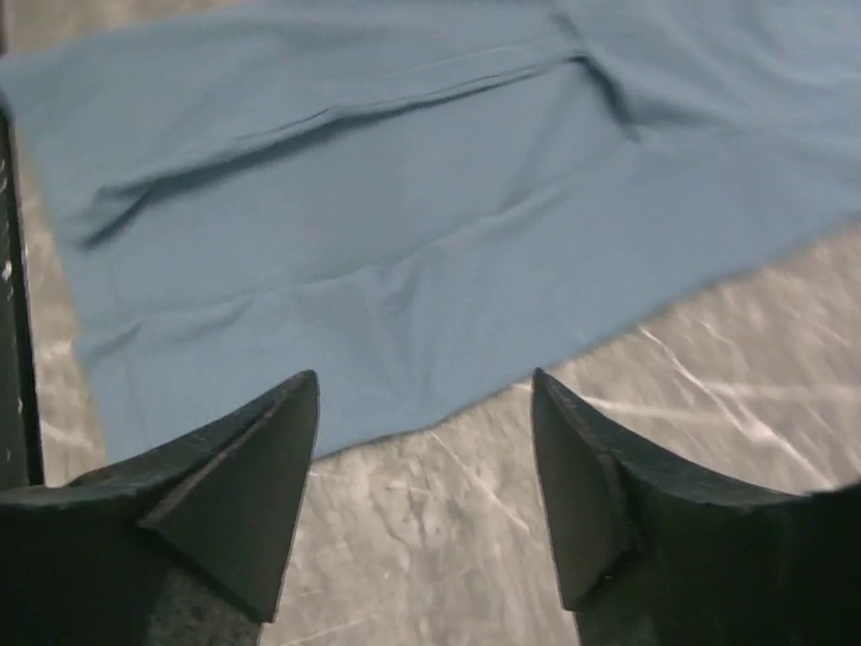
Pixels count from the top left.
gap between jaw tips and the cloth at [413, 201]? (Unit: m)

Roughly 0.210 m

